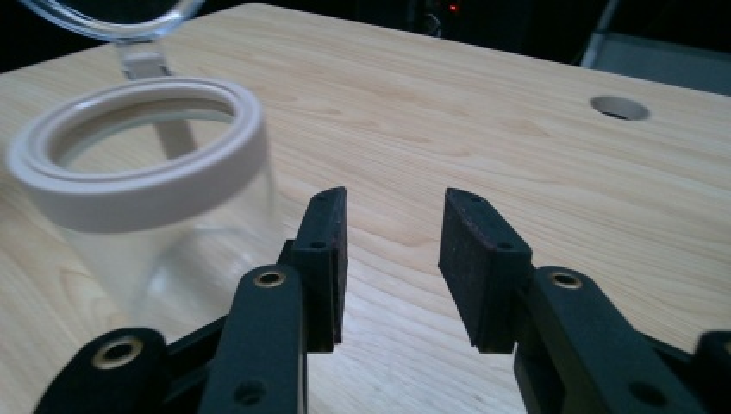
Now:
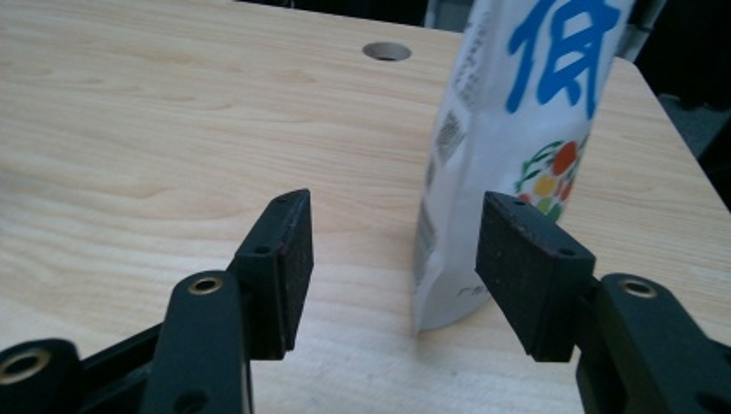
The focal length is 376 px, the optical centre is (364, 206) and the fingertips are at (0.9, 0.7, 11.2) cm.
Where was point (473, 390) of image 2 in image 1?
out of view
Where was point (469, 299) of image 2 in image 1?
out of view
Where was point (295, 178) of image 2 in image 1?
[562, 251]
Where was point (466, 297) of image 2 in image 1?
out of view
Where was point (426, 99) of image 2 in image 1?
[688, 172]
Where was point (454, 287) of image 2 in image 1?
out of view
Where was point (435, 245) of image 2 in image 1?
out of view
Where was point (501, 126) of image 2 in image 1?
out of view
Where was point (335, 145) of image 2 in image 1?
[598, 218]
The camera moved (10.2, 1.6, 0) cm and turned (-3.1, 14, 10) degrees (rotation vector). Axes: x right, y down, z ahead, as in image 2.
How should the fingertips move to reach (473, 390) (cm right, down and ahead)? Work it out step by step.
Same point in image 1: out of view, so can't triangulate
Depth by eye ≈ 14.5 cm
Right of the camera = (x − centre x) × depth / focal length = (473 − 364) × 14.5 / 376 = 4.2 cm
Down from the camera = (y − centre y) × depth / focal length = (390 − 206) × 14.5 / 376 = 7.1 cm
From the fingertips = (right, down, depth) − fingertips = (4.2, 7.1, 14.5) − (0.9, 0.7, 11.2) = (3.3, 6.4, 3.3) cm
Would the fingertips close on that exact spot? no
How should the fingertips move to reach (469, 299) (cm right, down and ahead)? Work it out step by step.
Same point in image 1: out of view, so can't triangulate
Depth by eye ≈ 15.9 cm
Right of the camera = (x − centre x) × depth / focal length = (469 − 364) × 15.9 / 376 = 4.4 cm
Down from the camera = (y − centre y) × depth / focal length = (299 − 206) × 15.9 / 376 = 3.9 cm
From the fingertips = (right, down, depth) − fingertips = (4.4, 3.9, 15.9) − (0.9, 0.7, 11.2) = (3.5, 3.2, 4.7) cm
Would the fingertips close on that exact spot? no
